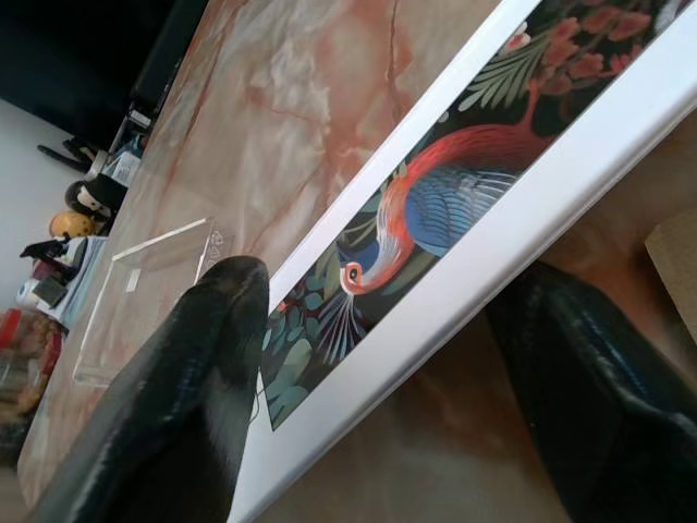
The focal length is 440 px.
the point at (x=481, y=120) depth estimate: 10.0 cm
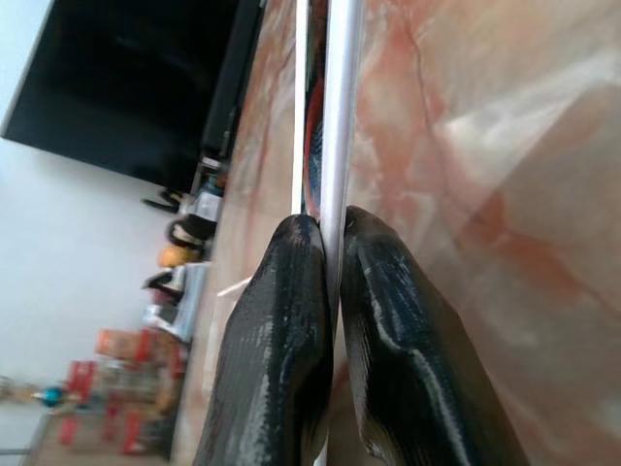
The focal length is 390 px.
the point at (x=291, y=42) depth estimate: 46.4 cm
